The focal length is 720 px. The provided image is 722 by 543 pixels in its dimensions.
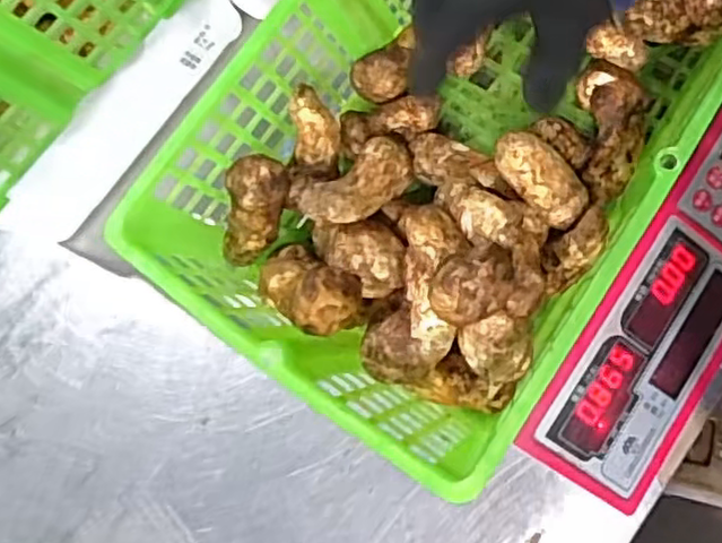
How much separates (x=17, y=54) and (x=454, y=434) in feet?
1.019

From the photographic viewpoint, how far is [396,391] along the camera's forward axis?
386 mm

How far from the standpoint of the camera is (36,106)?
17.91 inches

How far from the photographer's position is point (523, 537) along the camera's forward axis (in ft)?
1.639

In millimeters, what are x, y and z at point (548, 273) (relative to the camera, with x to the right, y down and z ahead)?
(101, 0, 376)

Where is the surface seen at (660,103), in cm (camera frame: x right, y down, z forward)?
(18.4, -10.2, 40.5)

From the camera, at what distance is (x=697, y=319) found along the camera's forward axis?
0.439 m

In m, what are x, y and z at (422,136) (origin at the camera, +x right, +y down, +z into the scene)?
(0.037, -0.080, 0.415)

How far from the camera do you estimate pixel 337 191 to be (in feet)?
1.237

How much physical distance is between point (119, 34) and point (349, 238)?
0.655 ft

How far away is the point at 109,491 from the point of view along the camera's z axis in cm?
58.5

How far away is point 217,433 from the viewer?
0.571 metres

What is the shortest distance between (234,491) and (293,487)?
4.0cm

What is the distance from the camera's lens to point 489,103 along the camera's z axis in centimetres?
43.1

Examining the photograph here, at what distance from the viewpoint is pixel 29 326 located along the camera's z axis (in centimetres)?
62.2
